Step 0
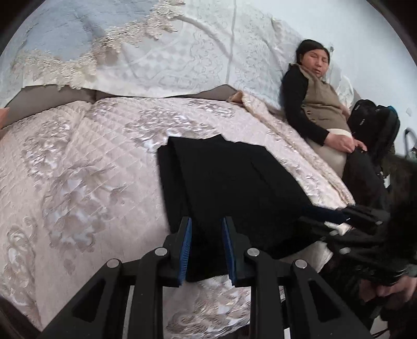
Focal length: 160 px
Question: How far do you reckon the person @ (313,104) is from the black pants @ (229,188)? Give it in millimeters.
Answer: Around 676 mm

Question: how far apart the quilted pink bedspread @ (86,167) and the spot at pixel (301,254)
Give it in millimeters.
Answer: Around 342 mm

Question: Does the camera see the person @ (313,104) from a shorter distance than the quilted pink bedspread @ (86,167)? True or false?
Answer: False

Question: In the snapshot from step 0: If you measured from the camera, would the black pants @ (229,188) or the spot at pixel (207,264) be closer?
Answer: The spot at pixel (207,264)

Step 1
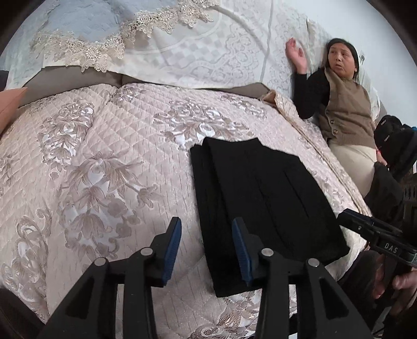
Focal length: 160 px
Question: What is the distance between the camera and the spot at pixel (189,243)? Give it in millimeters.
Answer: Around 152 mm

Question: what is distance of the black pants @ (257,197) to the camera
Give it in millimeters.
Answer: Around 181 mm

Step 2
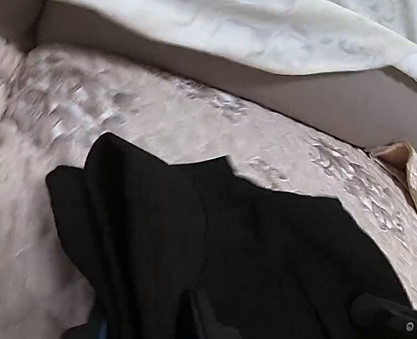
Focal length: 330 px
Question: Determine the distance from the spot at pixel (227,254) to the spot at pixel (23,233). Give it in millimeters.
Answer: Around 105 mm

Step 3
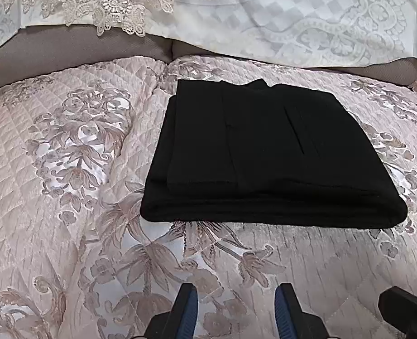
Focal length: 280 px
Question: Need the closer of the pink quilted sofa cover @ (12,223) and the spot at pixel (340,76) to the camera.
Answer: The pink quilted sofa cover @ (12,223)

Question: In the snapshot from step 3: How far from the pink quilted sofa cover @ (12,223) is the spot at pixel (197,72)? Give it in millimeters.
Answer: Around 353 mm

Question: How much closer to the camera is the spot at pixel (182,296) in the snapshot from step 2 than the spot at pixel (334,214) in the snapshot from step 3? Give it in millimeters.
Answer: 85 mm

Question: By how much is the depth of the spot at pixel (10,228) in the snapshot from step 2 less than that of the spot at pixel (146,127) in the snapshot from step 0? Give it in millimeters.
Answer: 167 mm

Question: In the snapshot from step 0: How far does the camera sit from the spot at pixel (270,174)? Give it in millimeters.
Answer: Around 242 mm

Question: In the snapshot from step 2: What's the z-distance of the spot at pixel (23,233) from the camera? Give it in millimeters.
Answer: Around 144 mm

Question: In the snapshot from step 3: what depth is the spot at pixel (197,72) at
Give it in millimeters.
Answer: Around 449 mm

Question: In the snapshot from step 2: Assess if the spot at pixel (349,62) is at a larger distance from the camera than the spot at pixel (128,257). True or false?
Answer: True

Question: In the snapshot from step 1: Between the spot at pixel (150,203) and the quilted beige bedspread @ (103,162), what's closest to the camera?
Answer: The spot at pixel (150,203)

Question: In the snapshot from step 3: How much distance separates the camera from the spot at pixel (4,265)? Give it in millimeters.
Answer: Around 177 mm

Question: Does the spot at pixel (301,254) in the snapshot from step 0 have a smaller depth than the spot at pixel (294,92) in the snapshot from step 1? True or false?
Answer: True

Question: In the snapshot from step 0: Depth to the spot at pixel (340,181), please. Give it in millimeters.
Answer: Around 355 mm

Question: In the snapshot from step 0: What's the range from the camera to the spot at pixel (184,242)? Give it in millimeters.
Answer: Around 89 mm

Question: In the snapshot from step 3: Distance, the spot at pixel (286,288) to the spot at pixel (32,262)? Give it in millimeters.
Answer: Around 199 mm

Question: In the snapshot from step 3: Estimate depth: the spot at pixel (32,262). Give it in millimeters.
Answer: Around 188 mm

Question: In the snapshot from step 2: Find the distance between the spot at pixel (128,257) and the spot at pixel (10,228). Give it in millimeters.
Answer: Around 81 mm

